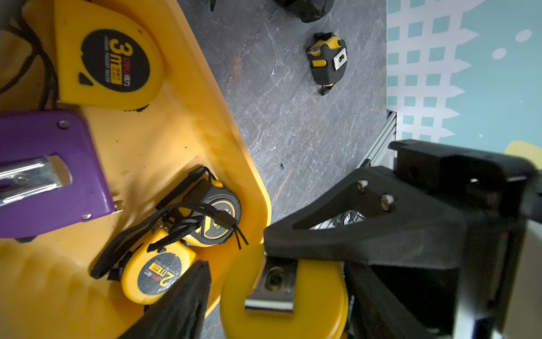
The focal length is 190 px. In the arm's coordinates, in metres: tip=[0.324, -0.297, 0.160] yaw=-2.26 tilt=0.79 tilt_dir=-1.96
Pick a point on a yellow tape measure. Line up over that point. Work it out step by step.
Yellow tape measure: pixel (316, 296)
Where the gripper would land: (272, 272)
Gap right in the picture ≈ -0.001 m
Gap up in the picture ≈ 0.008 m, after correcting for the viewing angle (in raw pixels, the point is below the landing spot)
Picture right, in the arm's axes = (cos(yaw), sin(yaw)) = (cos(-2.26), sin(-2.26)) = (-0.636, -0.772)
Picture up, in the arm's axes = (-sin(yaw), cos(yaw)) = (0.772, -0.636)
Move = gap right · picture right + gap up · picture up = -0.001 · (-0.636, -0.772) + 0.008 · (0.772, -0.636) = (0.007, -0.004) m
Target = tip + move = (0.324, -0.297) + (0.007, -0.004) = (0.331, -0.301) m
Length of the move = √(0.007² + (-0.004)²) = 0.008 m
Lined up to begin with (within 0.02 m)? 0.008 < 0.02, so yes
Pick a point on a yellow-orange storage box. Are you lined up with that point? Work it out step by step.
Yellow-orange storage box: pixel (235, 153)
Where the gripper would land: (272, 272)
Gap right in the picture ≈ 0.043 m, after correcting for the viewing angle (in raw pixels, the point is left of the landing spot)
Gap up in the picture ≈ 0.038 m
Picture right, in the arm's axes = (cos(yaw), sin(yaw)) = (cos(-2.26), sin(-2.26)) = (-0.636, -0.772)
Picture up, in the arm's axes = (-sin(yaw), cos(yaw)) = (0.772, -0.636)
Move = gap right · picture right + gap up · picture up = 0.043 · (-0.636, -0.772) + 0.038 · (0.772, -0.636) = (0.002, -0.057) m
Target = tip + move = (0.324, -0.297) + (0.002, -0.057) = (0.326, -0.354) m
Length of the move = √(0.002² + (-0.057)²) = 0.057 m
Lined up (within 0.02 m)? 0.057 ≥ 0.02, so no
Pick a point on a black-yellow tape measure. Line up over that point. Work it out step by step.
Black-yellow tape measure: pixel (327, 62)
Where the gripper would land: (272, 272)
Gap right in the picture ≈ 0.212 m
Gap up in the picture ≈ 0.138 m
Picture right, in the arm's axes = (cos(yaw), sin(yaw)) = (cos(-2.26), sin(-2.26)) = (-0.636, -0.772)
Picture up, in the arm's axes = (-sin(yaw), cos(yaw)) = (0.772, -0.636)
Move = gap right · picture right + gap up · picture up = 0.212 · (-0.636, -0.772) + 0.138 · (0.772, -0.636) = (-0.028, -0.251) m
Target = tip + move = (0.324, -0.297) + (-0.028, -0.251) = (0.296, -0.548) m
Length of the move = √((-0.028)² + (-0.251)²) = 0.253 m
Lined up to begin with (within 0.02 m)? 0.253 ≥ 0.02, so no
